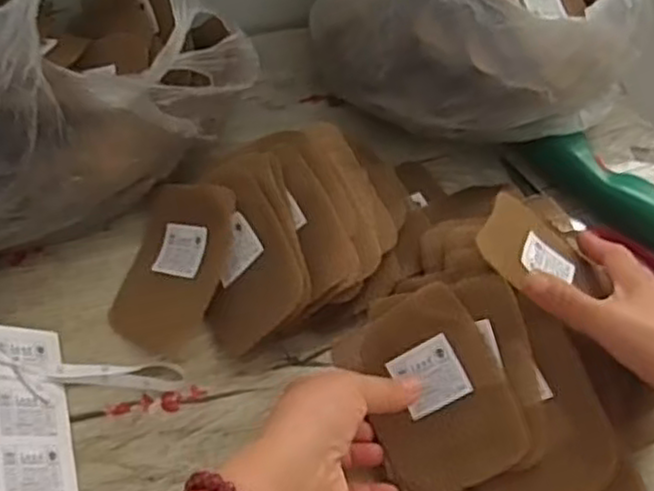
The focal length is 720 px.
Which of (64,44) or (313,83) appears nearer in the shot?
(64,44)

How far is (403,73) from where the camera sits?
1.974 feet

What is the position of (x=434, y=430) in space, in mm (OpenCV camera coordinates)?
(69, 118, 473)

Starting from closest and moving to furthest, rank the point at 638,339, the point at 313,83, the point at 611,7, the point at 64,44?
the point at 638,339, the point at 611,7, the point at 64,44, the point at 313,83

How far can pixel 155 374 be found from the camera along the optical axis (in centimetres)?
52.6

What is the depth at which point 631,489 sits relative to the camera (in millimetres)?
446

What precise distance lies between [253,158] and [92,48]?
0.584ft

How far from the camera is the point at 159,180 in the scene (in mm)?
584

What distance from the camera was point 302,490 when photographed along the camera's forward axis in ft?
1.16

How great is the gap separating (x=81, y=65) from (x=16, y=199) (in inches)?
6.18

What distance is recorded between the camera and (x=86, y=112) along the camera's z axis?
469mm

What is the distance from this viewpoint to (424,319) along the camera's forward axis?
1.577 ft

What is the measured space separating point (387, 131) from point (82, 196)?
0.29 meters

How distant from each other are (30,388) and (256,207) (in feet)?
0.66

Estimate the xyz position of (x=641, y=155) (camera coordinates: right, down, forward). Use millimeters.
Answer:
(289, -83, 665)

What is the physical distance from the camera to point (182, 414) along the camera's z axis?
0.51 metres

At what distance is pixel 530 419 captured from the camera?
1.473 ft

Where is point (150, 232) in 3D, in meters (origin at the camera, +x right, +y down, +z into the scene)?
(-0.145, -0.011, 0.587)

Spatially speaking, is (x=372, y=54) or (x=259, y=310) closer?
(x=259, y=310)

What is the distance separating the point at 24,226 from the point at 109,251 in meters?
0.09

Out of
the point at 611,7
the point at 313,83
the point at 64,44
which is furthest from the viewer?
the point at 313,83

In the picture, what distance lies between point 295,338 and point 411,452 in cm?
12.2

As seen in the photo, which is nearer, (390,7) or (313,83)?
(390,7)
